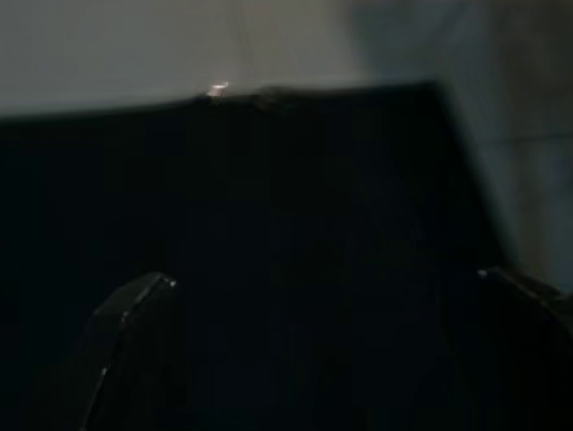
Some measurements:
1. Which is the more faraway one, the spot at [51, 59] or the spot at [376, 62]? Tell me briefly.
The spot at [376, 62] is deeper.
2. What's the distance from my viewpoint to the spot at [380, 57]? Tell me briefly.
Roughly 95.6 centimeters.
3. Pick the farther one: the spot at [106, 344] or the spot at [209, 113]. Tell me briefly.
That's the spot at [209, 113].
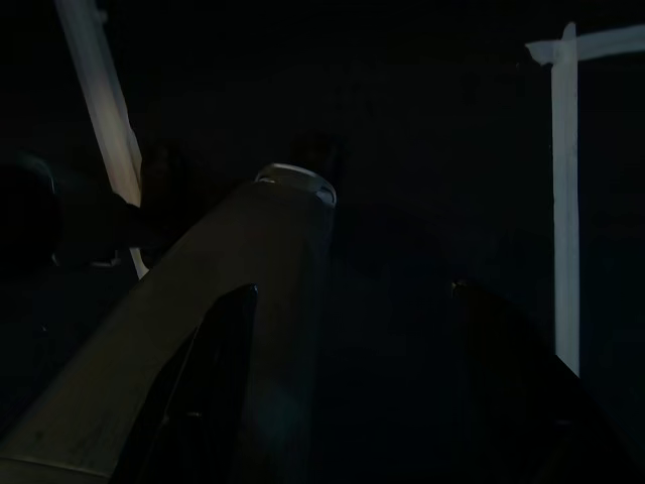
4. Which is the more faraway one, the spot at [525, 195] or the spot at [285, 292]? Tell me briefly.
The spot at [525, 195] is deeper.
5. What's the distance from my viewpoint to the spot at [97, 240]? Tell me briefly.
Roughly 37.7 centimeters.
